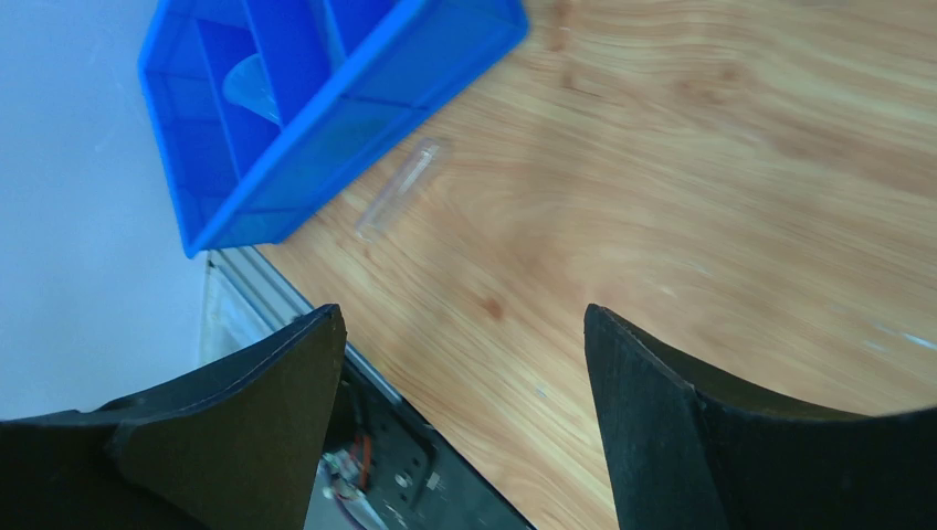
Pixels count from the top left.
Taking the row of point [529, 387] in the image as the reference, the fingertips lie above it.
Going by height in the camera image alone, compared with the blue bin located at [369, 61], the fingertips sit lower.
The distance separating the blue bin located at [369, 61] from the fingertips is 5.6 in.
